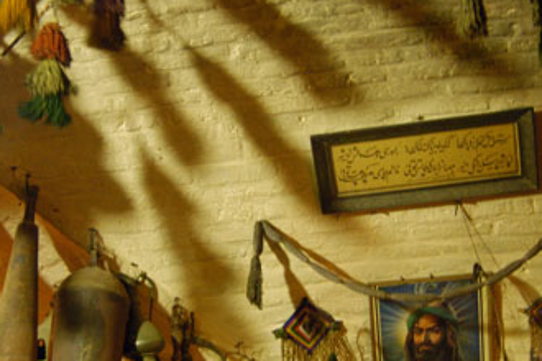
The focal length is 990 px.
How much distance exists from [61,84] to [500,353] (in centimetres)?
234

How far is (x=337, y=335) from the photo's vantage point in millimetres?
4500

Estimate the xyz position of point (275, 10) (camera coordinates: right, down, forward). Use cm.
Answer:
(2, -71, 415)

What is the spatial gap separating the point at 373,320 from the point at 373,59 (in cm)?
117

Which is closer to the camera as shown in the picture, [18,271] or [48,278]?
[18,271]

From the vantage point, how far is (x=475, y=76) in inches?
167

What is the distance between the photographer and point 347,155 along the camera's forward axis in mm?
4275

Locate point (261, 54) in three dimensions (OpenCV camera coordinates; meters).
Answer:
(-0.04, -0.53, 4.19)

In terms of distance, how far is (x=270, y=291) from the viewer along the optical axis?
4.44 meters

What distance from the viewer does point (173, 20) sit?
13.5 feet

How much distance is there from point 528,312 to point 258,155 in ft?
4.48

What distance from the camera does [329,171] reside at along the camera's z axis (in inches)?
169

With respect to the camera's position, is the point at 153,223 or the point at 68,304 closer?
the point at 68,304

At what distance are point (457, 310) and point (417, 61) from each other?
1130mm

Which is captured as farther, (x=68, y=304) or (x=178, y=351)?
(x=178, y=351)

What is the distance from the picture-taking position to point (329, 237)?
4.38 meters

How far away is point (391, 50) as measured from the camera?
4205mm

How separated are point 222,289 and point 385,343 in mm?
771

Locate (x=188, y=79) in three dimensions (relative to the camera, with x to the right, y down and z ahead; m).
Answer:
(-0.35, -0.43, 4.20)

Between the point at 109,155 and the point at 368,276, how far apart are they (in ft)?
4.14

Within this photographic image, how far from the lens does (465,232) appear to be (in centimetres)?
438
